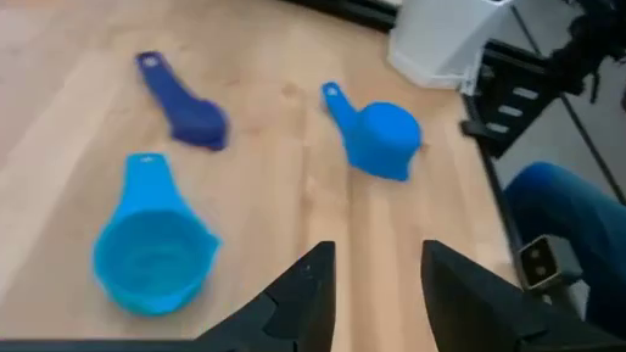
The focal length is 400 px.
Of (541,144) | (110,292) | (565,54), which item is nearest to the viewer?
(110,292)

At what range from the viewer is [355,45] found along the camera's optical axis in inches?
22.98

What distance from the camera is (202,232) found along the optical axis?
0.281 meters

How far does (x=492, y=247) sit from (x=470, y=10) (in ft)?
0.949

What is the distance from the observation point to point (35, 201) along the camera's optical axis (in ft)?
0.994

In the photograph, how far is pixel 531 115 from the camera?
0.730 m

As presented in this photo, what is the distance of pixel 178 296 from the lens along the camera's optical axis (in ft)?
0.820

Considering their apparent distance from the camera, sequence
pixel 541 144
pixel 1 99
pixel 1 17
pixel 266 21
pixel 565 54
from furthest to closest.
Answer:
pixel 541 144 > pixel 565 54 > pixel 266 21 > pixel 1 17 > pixel 1 99

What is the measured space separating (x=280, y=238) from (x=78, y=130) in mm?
198

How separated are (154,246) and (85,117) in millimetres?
152

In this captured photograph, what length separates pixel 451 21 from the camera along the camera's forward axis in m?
0.494

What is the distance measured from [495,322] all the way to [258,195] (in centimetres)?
31.0

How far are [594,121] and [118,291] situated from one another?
302.6 cm

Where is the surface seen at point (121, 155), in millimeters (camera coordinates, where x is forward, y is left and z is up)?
(351, 164, 17)

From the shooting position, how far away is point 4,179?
0.308m

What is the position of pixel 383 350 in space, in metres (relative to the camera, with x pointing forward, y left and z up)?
(0.296, -0.054, -0.135)

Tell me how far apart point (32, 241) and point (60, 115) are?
0.422 ft

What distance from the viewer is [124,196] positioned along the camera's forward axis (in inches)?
11.11

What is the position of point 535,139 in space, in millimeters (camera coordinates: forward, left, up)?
(2117, -1238, 204)

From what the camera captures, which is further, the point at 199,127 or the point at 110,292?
the point at 199,127

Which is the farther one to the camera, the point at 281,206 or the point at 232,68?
the point at 232,68

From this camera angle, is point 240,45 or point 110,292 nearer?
point 110,292

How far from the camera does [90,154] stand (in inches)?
13.51
